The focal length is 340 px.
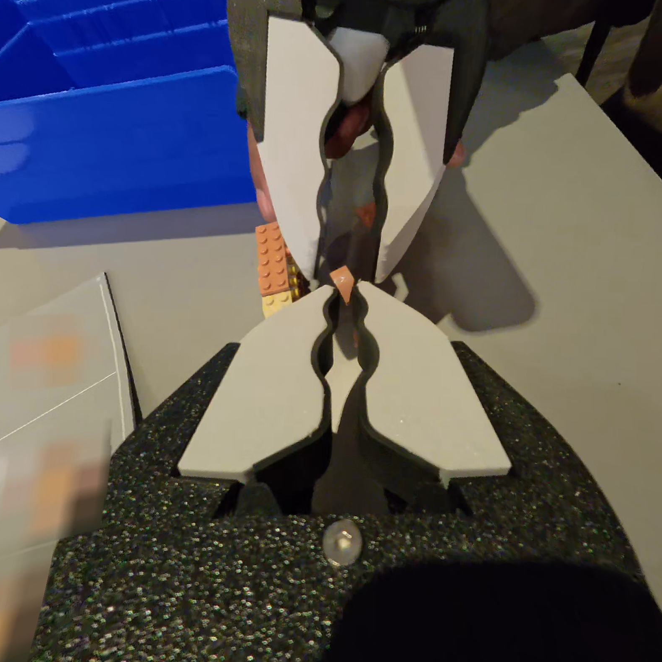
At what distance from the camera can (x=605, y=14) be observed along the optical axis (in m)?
0.248

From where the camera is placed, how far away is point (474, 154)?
0.801 ft

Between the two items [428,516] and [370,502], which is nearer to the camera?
[428,516]

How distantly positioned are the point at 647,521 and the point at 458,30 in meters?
0.209

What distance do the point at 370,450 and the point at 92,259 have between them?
0.982ft

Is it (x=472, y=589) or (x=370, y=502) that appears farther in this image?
(x=370, y=502)

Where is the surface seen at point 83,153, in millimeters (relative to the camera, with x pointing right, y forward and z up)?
(-167, 230, 122)

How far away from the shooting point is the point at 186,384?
0.085m

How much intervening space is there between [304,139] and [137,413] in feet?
0.601

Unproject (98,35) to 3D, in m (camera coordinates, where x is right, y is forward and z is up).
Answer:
(-0.231, 0.329, 0.296)

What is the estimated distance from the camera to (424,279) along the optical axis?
20.9 centimetres

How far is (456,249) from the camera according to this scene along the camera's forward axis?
213 millimetres

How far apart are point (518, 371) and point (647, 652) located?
14.5 centimetres

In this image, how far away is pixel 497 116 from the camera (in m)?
0.257

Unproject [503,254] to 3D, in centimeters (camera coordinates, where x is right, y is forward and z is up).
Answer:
(10.8, 20.4, 4.9)

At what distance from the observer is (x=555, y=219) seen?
207mm

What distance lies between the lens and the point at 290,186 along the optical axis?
0.419 ft

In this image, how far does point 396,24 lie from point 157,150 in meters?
0.175

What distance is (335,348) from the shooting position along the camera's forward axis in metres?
0.202

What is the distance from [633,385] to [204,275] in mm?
263
